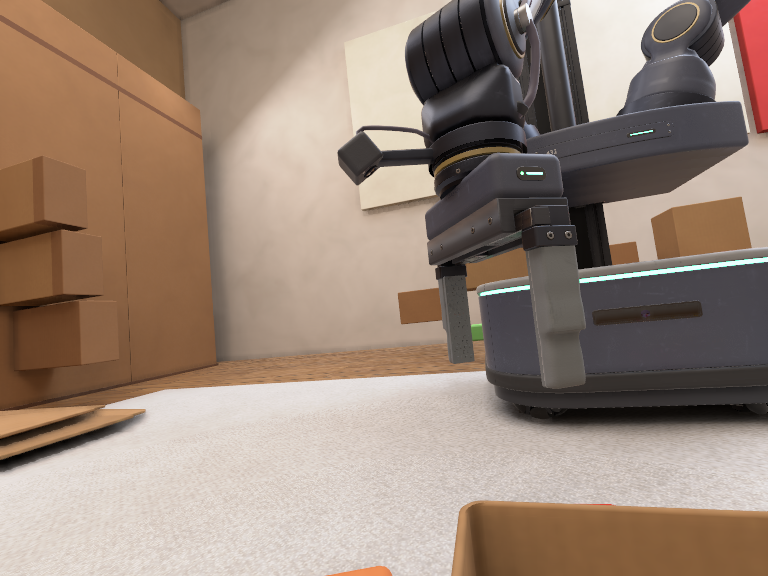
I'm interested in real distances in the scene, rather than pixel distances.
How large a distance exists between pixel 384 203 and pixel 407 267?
18.02 inches

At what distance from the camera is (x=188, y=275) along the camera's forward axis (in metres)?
2.24

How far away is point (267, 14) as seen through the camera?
8.901ft

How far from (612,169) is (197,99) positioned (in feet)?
10.70

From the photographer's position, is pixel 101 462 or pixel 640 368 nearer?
pixel 640 368

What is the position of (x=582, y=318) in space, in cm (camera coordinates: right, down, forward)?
(10.3, 1.6, 17.9)

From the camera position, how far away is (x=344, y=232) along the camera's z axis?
243.8 cm

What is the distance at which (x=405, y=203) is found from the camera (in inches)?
91.54

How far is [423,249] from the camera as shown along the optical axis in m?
2.27

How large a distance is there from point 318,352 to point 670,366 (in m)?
2.16

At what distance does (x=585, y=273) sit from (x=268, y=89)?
2.88 metres

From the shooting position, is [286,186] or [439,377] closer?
[439,377]

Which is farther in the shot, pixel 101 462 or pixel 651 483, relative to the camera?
pixel 101 462

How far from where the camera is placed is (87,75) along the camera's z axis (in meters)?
1.78

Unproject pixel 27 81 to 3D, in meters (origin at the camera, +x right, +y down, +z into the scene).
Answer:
(-1.575, -0.912, 1.530)

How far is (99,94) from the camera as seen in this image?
72.11 inches

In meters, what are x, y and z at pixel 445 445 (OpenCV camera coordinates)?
(0.094, 0.241, 0.530)

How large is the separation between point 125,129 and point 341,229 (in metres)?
1.34

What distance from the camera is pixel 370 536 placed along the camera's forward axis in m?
0.33

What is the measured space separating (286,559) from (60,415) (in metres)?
0.86

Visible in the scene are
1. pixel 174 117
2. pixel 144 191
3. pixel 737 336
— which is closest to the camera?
pixel 737 336

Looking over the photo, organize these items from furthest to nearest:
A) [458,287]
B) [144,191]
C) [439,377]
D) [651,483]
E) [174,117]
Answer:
[174,117], [144,191], [439,377], [651,483], [458,287]

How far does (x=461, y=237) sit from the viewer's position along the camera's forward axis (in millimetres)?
235
